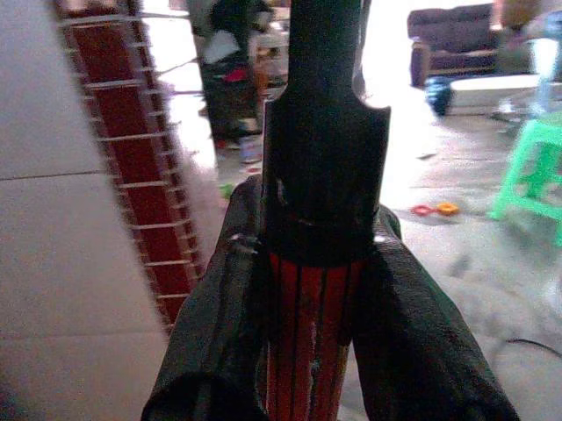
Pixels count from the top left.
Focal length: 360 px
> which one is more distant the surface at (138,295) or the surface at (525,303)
The surface at (525,303)
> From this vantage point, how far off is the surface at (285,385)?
0.088 m
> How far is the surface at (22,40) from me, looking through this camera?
0.286 m
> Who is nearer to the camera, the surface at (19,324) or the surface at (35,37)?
The surface at (35,37)
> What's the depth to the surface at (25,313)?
0.462 m
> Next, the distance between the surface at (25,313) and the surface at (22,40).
0.344 m
